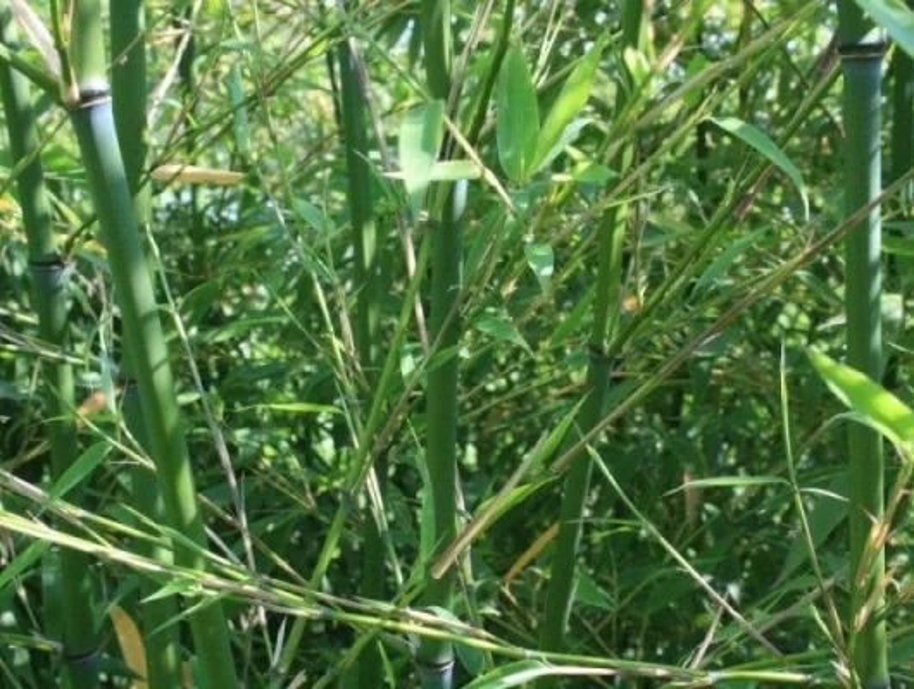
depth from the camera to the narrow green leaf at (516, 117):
67.9 in
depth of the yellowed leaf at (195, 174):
90.5 in
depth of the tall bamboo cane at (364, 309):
94.8 in
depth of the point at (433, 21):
75.5 in
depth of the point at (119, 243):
73.3 in
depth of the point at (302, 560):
110.8 in
